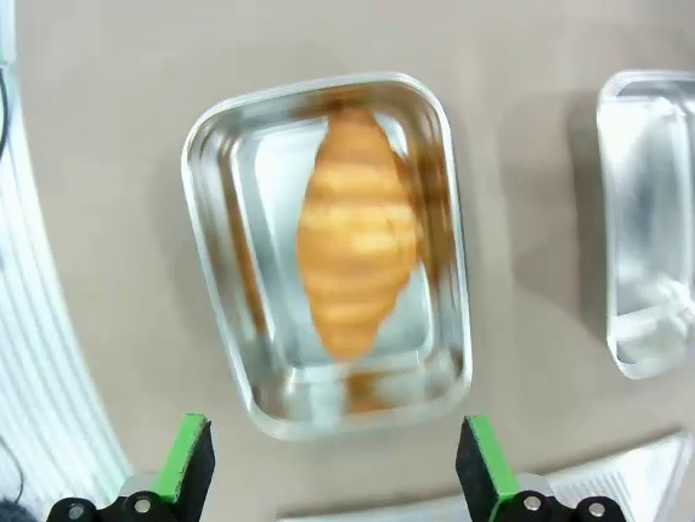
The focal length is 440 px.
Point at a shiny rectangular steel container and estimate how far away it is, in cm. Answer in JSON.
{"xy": [249, 151], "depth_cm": 24.2}
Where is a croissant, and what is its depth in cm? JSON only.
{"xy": [356, 231], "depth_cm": 21.7}
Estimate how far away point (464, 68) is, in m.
0.229
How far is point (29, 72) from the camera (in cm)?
22.5
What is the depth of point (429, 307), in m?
0.270
